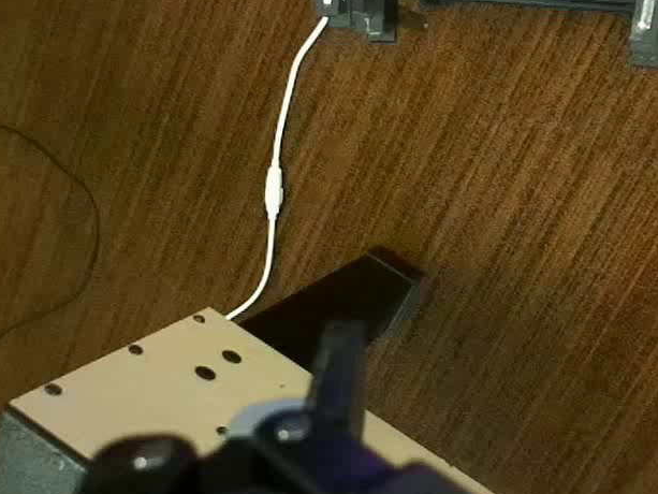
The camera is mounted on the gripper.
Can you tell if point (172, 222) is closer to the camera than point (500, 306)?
No
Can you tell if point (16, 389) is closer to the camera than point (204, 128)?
No
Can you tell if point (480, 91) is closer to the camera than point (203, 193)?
Yes
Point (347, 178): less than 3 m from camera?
Yes
